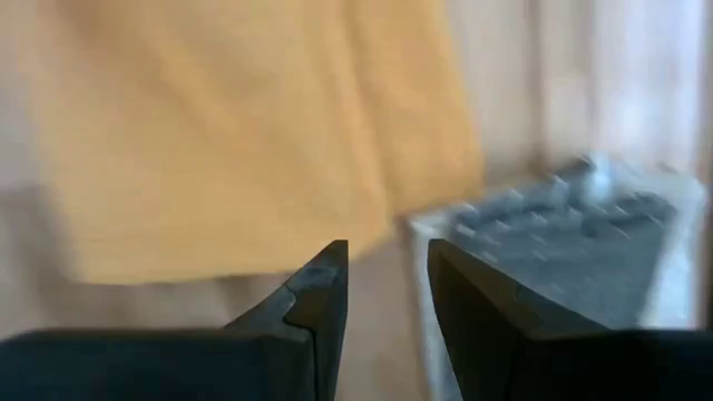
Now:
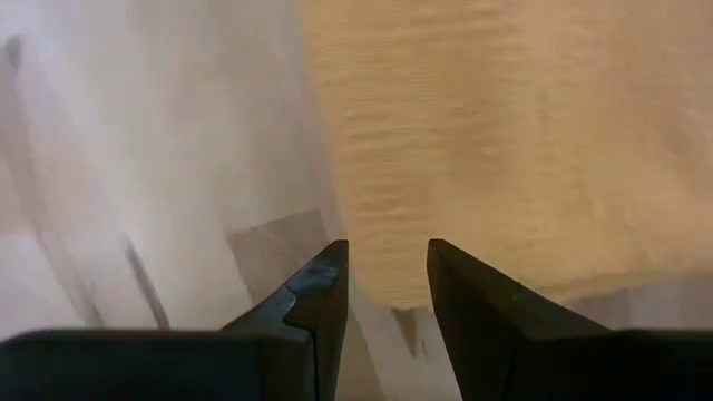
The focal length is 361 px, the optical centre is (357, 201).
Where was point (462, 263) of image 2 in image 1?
on the gripper
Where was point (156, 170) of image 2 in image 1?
out of view
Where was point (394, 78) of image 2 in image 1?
[133, 72]
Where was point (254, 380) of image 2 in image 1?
on the gripper
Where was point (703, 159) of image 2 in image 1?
[337, 144]
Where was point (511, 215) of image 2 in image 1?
[224, 174]
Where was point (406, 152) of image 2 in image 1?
[144, 125]
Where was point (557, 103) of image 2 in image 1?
[249, 101]
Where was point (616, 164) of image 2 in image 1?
[288, 143]
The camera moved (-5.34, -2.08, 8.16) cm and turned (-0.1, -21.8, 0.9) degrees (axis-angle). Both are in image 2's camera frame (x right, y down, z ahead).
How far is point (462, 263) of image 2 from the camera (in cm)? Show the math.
Match in image 1: it moves with the camera, so can't triangulate
Depth ≈ 8.7 cm
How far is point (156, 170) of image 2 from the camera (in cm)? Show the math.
Match in image 1: out of view, so can't triangulate
Depth ≈ 14.6 cm
